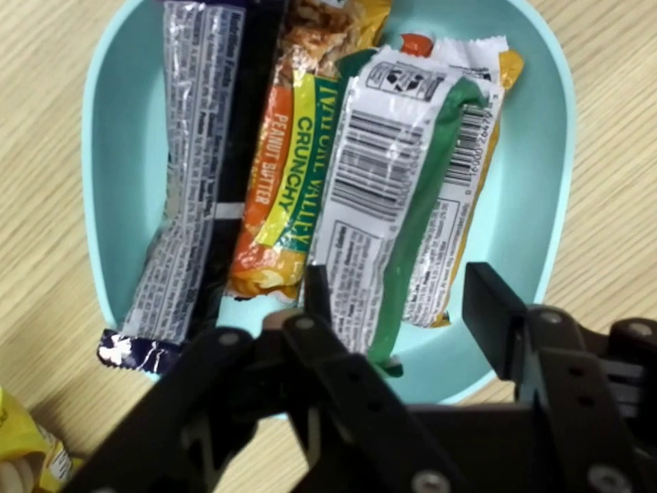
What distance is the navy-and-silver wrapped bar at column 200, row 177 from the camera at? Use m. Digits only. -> 0.172
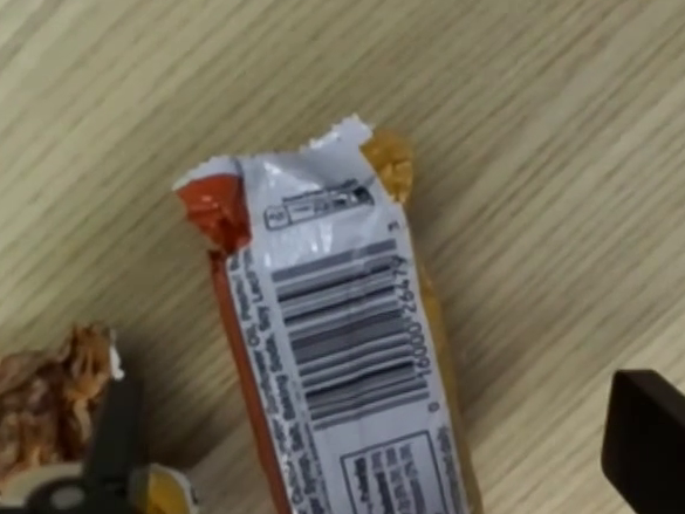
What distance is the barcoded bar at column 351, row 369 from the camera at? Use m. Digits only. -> 0.162
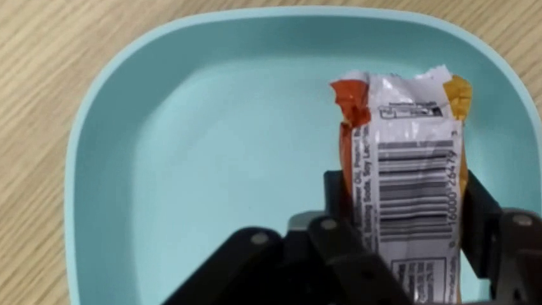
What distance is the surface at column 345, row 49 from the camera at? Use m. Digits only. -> 0.191
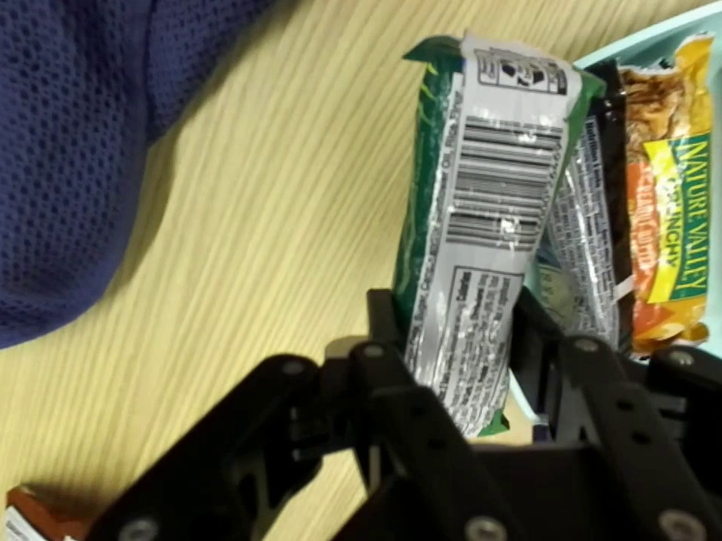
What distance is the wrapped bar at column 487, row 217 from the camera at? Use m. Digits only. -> 0.139
